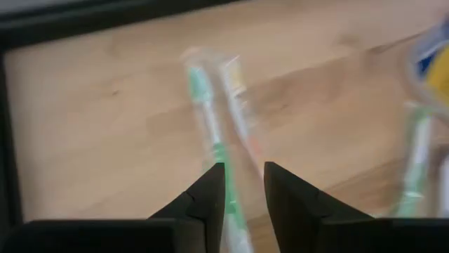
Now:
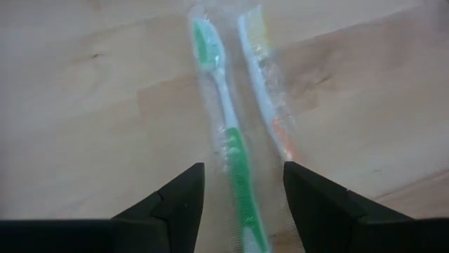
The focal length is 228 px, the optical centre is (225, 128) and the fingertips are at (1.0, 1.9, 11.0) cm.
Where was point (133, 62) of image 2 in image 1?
[144, 97]
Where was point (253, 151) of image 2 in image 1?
[233, 159]
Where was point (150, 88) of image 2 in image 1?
[157, 115]
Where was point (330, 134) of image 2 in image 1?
[289, 146]
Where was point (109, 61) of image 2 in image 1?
[125, 97]
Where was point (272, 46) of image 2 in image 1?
[245, 85]
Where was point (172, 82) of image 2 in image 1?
[174, 111]
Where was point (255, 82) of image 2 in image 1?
[233, 110]
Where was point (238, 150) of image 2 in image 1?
[222, 158]
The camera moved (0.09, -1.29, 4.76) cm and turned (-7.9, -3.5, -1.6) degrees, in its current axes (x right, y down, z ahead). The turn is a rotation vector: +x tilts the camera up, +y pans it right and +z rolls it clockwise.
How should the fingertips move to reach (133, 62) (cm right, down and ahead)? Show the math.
Same point in image 1: (144, 97)
Lens distortion: small
Without the rotation = (144, 97) rotated by (7.9, 3.5, 1.6) degrees = (159, 63)
Parallax in x = 159 - 133 = 26 px
Pixels from centre = 159 - 225 = -66 px
Depth = (focal length * move right - pixels from centre * move ahead) / parallax = (228 * 0.09 - (-66) * 4.76) / 26 = (20.52 - (-314.16)) / 26 = 334.68 / 26 = 12.9 cm
Right of the camera = (x - centre x) * depth / focal length = (133 - 225) * 12.9 / 228 = -5.2 cm
Down from the camera = (y - centre y) * depth / focal length = (62 - 128) * 12.9 / 228 = -3.7 cm
Offset = (right, down, depth) - fingertips = (-5.2, -3.7, 12.9) - (1.0, 1.9, 11.0) = (-6.2, -5.6, 1.9) cm
Would closing now pinch that exact spot? no
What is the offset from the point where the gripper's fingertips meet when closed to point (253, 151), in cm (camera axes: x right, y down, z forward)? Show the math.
Same point in image 1: (233, 159)
Lens distortion: small
Without the rotation = (233, 159) rotated by (7.9, 3.5, 1.6) degrees = (246, 128)
Parallax in y = 128 - 151 = -23 px
Pixels from centre = 128 - 128 = 0 px
Depth = (focal length * move down - pixels from centre * move ahead) / parallax = (228 * (-1.29) - 0 * 4.76) / (-23) = (-294.12 - 0) / (-23) = -294.12 / (-23) = 12.8 cm
Right of the camera = (x - centre x) * depth / focal length = (253 - 225) * 12.8 / 228 = 1.6 cm
Down from the camera = (y - centre y) * depth / focal length = (151 - 128) * 12.8 / 228 = 1.3 cm
Offset = (right, down, depth) - fingertips = (1.6, 1.3, 12.8) - (1.0, 1.9, 11.0) = (0.6, -0.6, 1.8) cm
Would closing now pinch that exact spot? no
